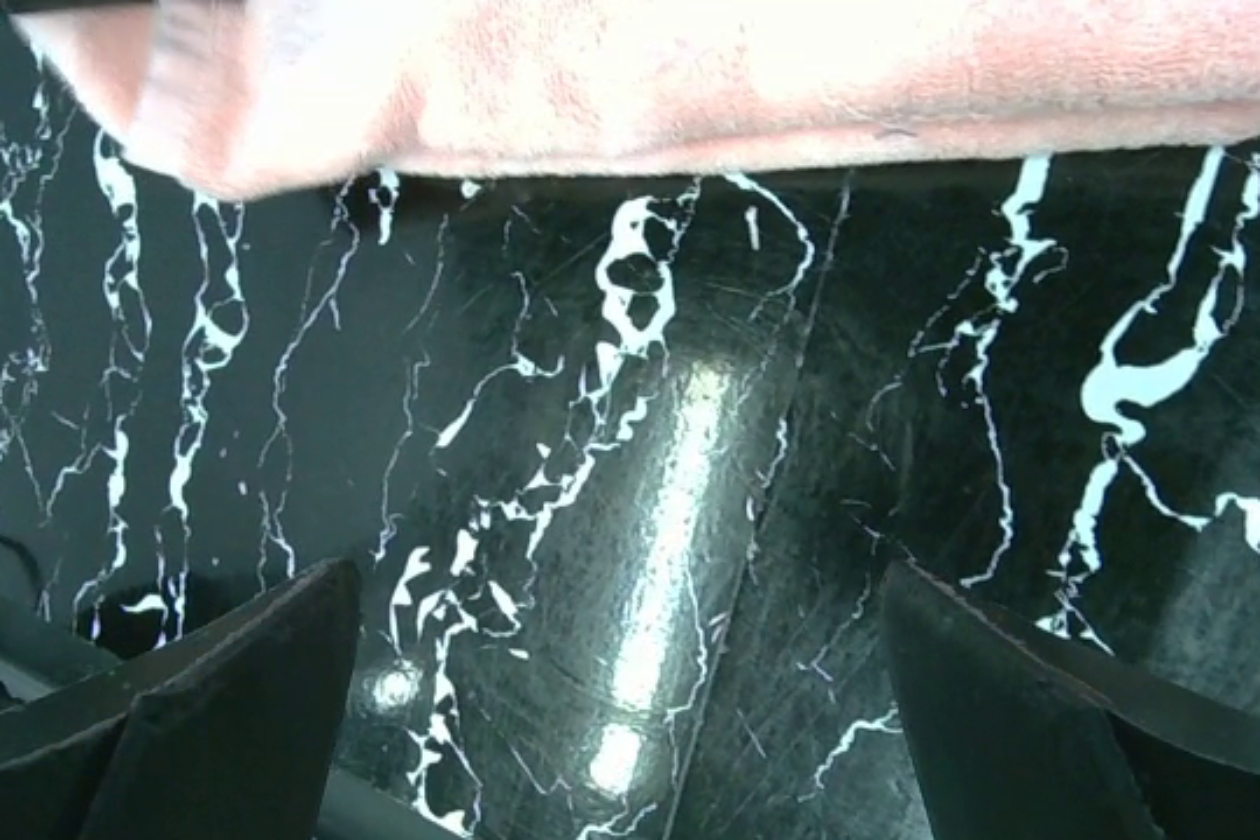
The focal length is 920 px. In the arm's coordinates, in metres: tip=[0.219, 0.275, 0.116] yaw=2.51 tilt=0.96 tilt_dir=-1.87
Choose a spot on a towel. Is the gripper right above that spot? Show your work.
Towel: pixel (806, 15)
Where the gripper would land: (786, 543)
Gap right in the image ≈ 0.015 m
Gap up in the image ≈ 0.123 m
Image right, in the arm's axes = (cos(yaw), sin(yaw)) = (cos(2.51), sin(2.51)) = (-0.807, 0.590)
Image up, in the arm's axes = (-sin(yaw), cos(yaw)) = (-0.590, -0.807)
Move = gap right · image right + gap up · image up = 0.015 · (-0.807, 0.590) + 0.123 · (-0.590, -0.807) = (-0.085, -0.090) m
Target = tip + move = (0.219, 0.275) + (-0.085, -0.090) = (0.134, 0.185) m
Length of the move = √((-0.085)² + (-0.090)²) = 0.124 m
Lined up (within 0.02 m)? 0.124 ≥ 0.02, so no
